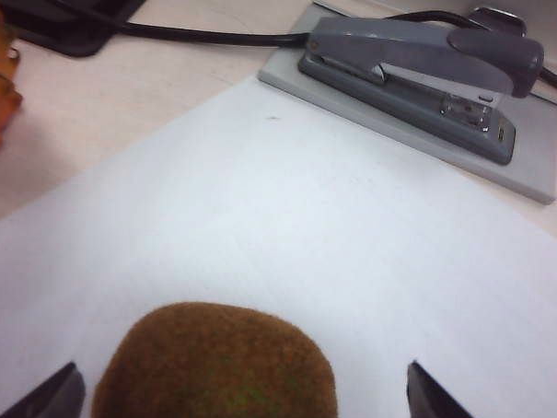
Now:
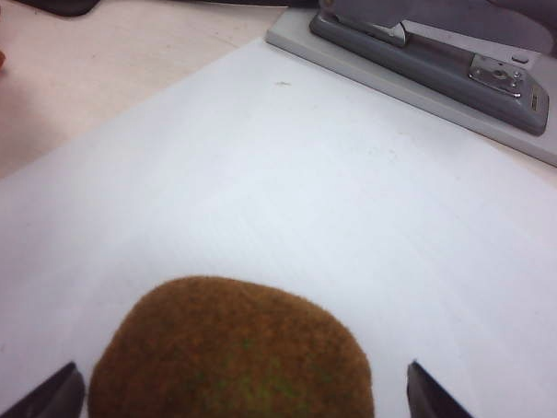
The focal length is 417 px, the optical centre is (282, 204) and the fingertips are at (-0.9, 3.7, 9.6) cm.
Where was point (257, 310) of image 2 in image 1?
[234, 330]
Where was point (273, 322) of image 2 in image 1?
[248, 340]
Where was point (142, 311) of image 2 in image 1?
[135, 336]
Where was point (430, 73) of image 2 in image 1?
[407, 109]
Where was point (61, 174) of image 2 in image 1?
[71, 204]
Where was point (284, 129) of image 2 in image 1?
[274, 161]
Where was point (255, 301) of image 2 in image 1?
[232, 322]
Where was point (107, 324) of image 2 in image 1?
[106, 346]
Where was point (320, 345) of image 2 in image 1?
[288, 357]
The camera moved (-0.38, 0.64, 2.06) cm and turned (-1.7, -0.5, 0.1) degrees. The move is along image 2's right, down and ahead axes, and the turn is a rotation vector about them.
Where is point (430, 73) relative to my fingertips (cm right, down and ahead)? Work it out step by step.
In image 1: (407, 109)
Lens distortion: small
Corrected for the turn = (407, 109) rotated by (1.7, 0.5, -0.1) degrees = (412, 95)
Disparity in y = 95 − 73 = 22 px
Pixels from centre = 95 − 204 = -109 px
Depth = (focal length × move down − pixels from centre × move ahead) / disparity = (417 × 0.64 − (-109) × 2.06) / 22 = (266.88 − (-224.54)) / 22 = 491.42 / 22 = 22.3 cm
Right of the camera = (x − centre x) × depth / focal length = (430 − 282) × 22.3 / 417 = 7.9 cm
Down from the camera = (y − centre y) × depth / focal length = (73 − 204) × 22.3 / 417 = -7.0 cm
From the fingertips = (right, down, depth) − fingertips = (7.9, -7.0, 22.3) − (-0.9, 3.7, 9.6) = (8.8, -10.7, 12.7) cm
If I closed now, would that point be between the fingertips? no
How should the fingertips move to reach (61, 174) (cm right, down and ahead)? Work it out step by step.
In image 1: (71, 204)
Lens distortion: small
Corrected for the turn = (71, 204) rotated by (1.7, 0.5, -0.1) degrees = (75, 192)
Disparity in y = 192 − 174 = 18 px
Pixels from centre = 192 − 204 = -12 px
Depth = (focal length × move down − pixels from centre × move ahead) / disparity = (417 × 0.64 − (-12) × 2.06) / 18 = (266.88 − (-24.72)) / 18 = 291.6 / 18 = 16.2 cm
Right of the camera = (x − centre x) × depth / focal length = (61 − 282) × 16.2 / 417 = -8.6 cm
Down from the camera = (y − centre y) × depth / focal length = (174 − 204) × 16.2 / 417 = -1.2 cm
From the fingertips = (right, down, depth) − fingertips = (-8.6, -1.2, 16.2) − (-0.9, 3.7, 9.6) = (-7.7, -4.9, 6.6) cm
If I closed now, would that point be between the fingertips? no
